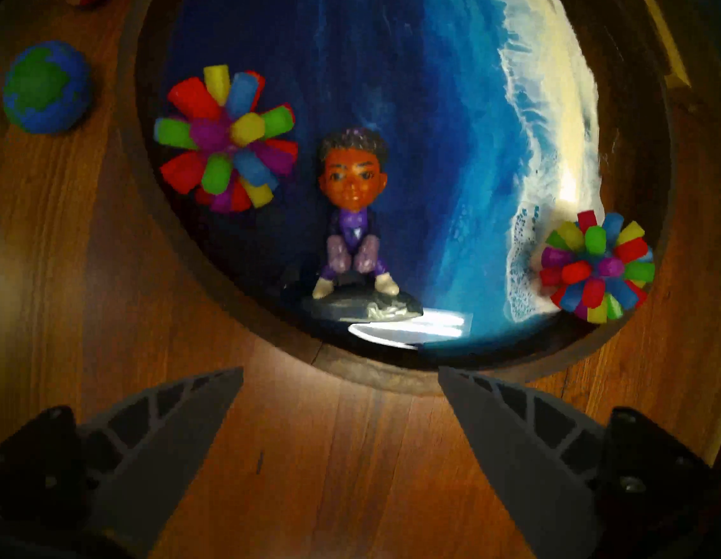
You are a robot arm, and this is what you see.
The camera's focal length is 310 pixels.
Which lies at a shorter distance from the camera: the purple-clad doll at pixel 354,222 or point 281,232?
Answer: The purple-clad doll at pixel 354,222
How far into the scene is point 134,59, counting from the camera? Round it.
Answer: 15 cm
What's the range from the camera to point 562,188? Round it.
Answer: 23 cm
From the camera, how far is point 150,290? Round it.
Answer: 19 cm
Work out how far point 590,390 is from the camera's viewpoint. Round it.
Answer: 26 cm
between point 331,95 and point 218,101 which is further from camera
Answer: Point 331,95
